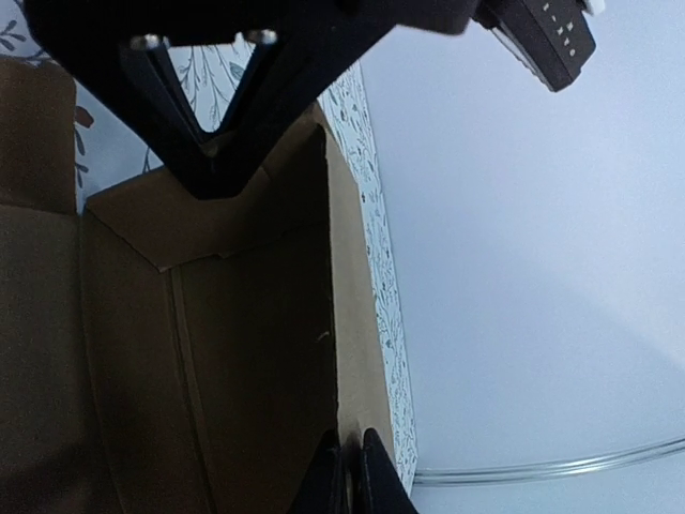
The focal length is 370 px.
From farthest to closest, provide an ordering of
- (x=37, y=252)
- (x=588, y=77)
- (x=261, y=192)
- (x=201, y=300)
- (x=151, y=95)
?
(x=588, y=77) → (x=201, y=300) → (x=261, y=192) → (x=37, y=252) → (x=151, y=95)

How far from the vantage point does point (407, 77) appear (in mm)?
586

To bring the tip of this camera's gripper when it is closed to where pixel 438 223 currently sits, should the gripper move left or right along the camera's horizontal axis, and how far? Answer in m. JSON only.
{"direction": "right", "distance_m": 0.165}

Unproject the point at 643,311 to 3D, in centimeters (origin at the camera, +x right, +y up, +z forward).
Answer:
(58.9, -11.1, 54.4)

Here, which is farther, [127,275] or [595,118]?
[595,118]

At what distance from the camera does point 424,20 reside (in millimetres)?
41

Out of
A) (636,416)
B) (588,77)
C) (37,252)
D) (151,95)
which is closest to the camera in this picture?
(151,95)

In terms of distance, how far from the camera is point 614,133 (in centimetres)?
50.0

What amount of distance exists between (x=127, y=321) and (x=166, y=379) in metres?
0.030

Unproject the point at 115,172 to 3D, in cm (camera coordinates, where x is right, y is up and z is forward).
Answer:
(-9.5, 3.4, 12.9)

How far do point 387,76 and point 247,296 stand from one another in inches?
22.53

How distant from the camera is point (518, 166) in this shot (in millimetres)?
568

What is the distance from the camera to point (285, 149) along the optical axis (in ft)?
0.373

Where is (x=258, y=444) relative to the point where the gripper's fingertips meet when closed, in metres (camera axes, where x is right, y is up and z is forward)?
(-0.036, -0.025, 0.039)

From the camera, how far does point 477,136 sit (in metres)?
0.577

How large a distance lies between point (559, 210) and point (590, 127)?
0.531 ft

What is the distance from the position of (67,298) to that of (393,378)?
0.538m

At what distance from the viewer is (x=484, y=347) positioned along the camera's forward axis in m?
0.653

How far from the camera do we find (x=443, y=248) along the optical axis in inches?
25.08

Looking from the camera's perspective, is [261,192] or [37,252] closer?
[37,252]

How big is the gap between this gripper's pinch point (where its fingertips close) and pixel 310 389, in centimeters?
3.8

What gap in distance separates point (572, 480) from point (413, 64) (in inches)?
36.85

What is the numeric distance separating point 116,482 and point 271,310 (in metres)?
0.093

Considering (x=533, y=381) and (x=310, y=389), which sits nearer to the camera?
(x=310, y=389)

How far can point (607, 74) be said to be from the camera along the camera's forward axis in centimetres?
48.0

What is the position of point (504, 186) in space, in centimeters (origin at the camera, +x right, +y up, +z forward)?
(27.8, 11.7, 58.4)

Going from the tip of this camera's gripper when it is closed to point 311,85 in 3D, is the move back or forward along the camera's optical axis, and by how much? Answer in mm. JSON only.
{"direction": "back", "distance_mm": 18}
